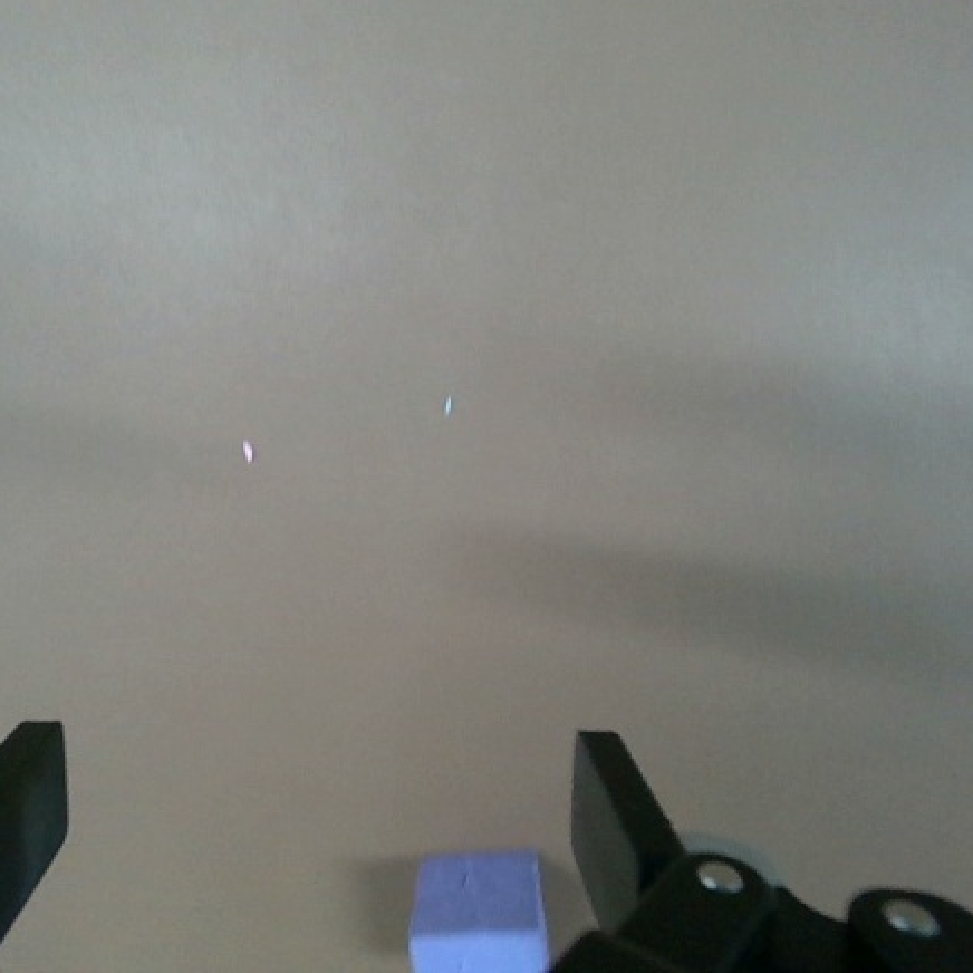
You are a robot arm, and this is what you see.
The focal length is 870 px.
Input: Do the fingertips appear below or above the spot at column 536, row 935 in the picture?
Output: In the picture, the fingertips are above the spot at column 536, row 935.
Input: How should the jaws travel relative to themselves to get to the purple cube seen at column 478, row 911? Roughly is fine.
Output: 59 mm to the right, 177 mm down and 225 mm forward to get there.
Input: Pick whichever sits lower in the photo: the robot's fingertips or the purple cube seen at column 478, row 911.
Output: In the photo, the purple cube seen at column 478, row 911 appears lower than the robot's fingertips.
